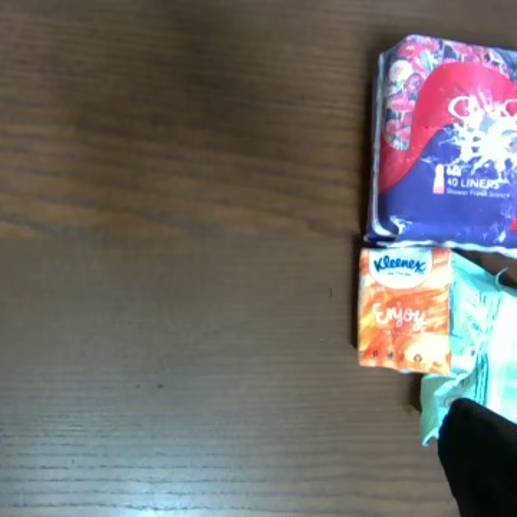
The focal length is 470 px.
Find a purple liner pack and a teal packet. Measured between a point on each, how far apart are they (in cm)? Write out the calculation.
Purple liner pack: pixel (478, 162), depth ≈ 26.4 cm
Teal packet: pixel (497, 313), depth ≈ 28.5 cm
Offset across the image ≈ 9.2 cm
Depth offset = 28.5 − 26.4 = 2.1 cm
Straight-line distance = √(offset across the image² + depth offset²) = √(9.2² + 2.1²) = 9.4 cm
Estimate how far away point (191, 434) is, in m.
0.286
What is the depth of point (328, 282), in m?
0.307
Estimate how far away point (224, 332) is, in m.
0.294
